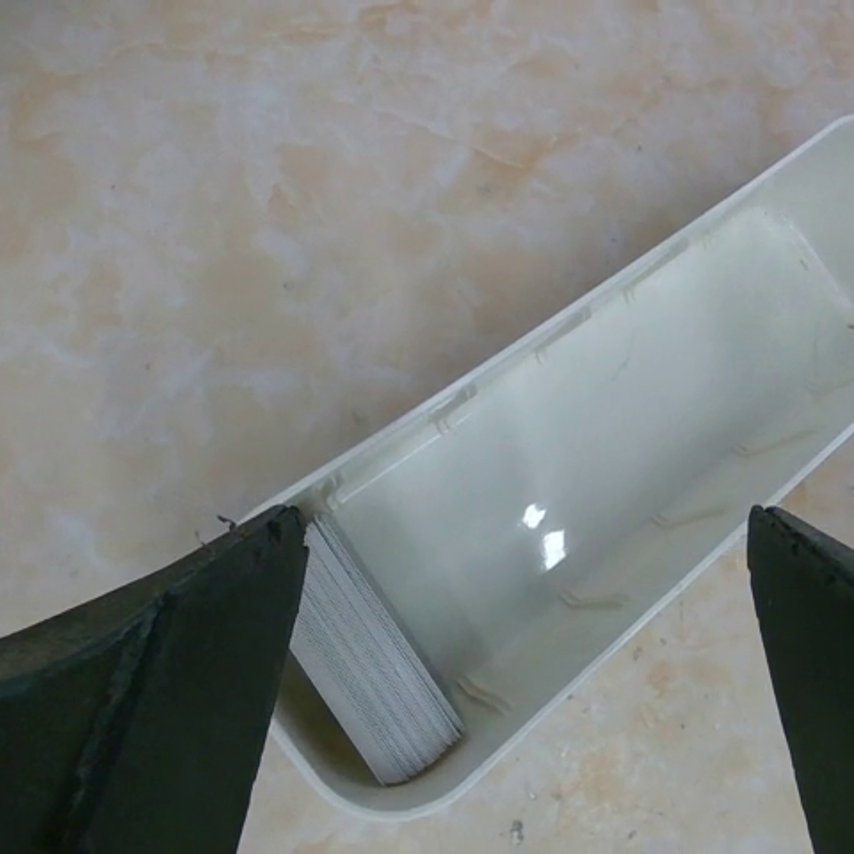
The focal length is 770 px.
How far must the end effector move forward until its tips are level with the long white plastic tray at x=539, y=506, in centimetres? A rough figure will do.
Around 10 centimetres to go.

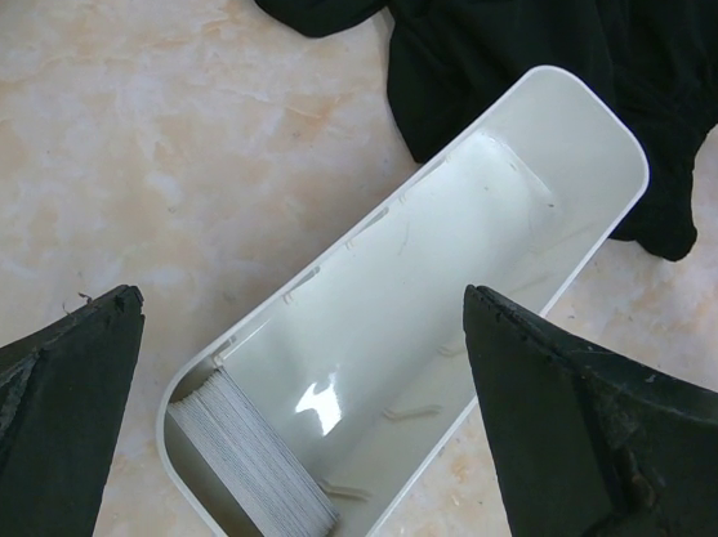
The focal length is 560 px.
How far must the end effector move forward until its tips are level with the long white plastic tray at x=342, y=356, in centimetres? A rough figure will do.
Around 7 centimetres to go.

